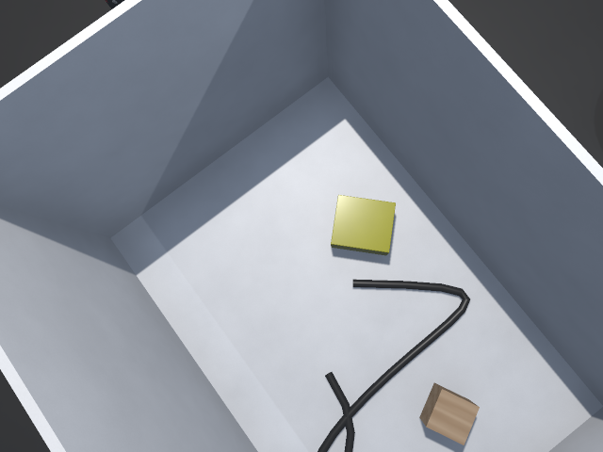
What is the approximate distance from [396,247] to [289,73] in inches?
6.82

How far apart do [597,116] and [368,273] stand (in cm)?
25.3

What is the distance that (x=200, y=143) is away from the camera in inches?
15.83

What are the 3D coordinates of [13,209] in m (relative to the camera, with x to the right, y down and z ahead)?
(-0.183, -0.011, 0.314)

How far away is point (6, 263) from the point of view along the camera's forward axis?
0.865 ft

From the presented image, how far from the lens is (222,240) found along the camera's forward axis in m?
0.437

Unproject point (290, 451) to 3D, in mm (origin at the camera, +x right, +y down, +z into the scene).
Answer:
(-9, 188, 404)

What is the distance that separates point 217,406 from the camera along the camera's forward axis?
39.4 centimetres

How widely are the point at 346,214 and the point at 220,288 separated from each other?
13.0cm

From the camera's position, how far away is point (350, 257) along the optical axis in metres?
0.426

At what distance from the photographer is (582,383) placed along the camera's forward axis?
0.395m

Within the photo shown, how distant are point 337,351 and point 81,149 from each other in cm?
25.3

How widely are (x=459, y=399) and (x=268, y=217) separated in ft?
0.713

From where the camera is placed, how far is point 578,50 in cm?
44.4

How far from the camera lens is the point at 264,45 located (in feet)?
1.115

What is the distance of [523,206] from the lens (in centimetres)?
28.3

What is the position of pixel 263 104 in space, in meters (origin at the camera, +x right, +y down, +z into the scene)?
(-0.033, -0.104, 0.417)

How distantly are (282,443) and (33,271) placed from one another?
0.241 m
